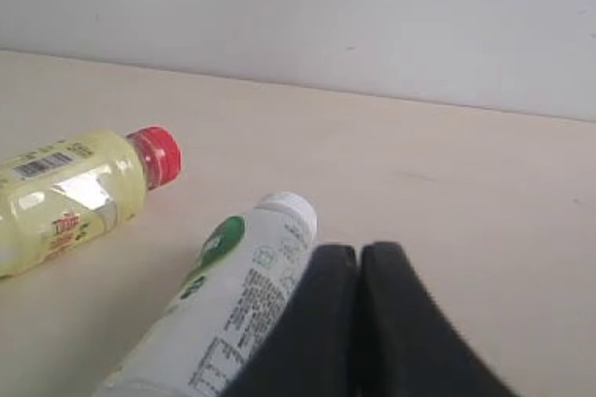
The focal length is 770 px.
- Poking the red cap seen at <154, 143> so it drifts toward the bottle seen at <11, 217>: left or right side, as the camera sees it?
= right
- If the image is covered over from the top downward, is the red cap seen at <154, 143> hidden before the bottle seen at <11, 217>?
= yes
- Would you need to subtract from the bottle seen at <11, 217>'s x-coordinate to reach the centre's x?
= no
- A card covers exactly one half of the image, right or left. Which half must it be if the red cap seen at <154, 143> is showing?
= right
